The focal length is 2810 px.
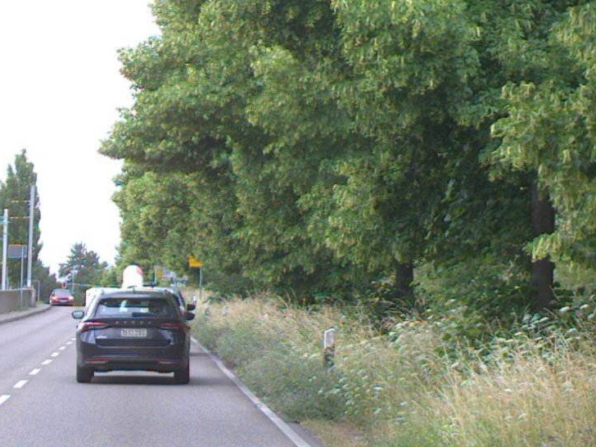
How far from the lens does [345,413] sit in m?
31.0

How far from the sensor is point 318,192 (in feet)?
144

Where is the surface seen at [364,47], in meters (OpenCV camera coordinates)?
(0.65, -1.72, 27.81)

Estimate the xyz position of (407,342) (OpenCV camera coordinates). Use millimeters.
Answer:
(1447, 1571, 37222)

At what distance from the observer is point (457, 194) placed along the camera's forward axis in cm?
3076

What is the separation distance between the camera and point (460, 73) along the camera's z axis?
26515mm

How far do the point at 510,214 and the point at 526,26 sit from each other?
2929 mm

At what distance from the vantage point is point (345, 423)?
30.1m

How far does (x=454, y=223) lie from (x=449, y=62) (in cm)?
416

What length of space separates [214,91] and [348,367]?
33.8 feet

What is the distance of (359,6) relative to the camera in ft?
86.7

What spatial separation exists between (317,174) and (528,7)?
1476 cm

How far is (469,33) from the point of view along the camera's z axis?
86.1ft

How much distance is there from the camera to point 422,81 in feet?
85.8

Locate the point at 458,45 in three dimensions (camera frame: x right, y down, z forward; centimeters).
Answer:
(149, -164, 2618)

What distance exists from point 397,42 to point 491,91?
1281 mm

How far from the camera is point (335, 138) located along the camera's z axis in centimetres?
4154
